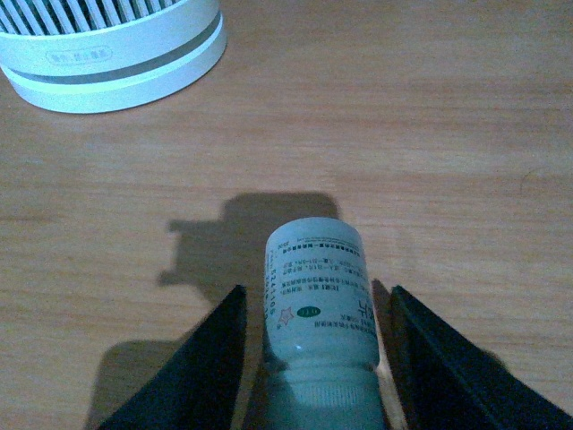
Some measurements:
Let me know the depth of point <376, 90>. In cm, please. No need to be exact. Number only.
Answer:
19
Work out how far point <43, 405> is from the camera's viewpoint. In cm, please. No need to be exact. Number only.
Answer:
10
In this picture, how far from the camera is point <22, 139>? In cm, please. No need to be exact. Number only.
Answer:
18
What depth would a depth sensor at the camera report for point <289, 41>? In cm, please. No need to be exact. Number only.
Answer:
22
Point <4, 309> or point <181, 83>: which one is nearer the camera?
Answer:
point <4, 309>
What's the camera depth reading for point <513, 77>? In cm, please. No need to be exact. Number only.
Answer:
19
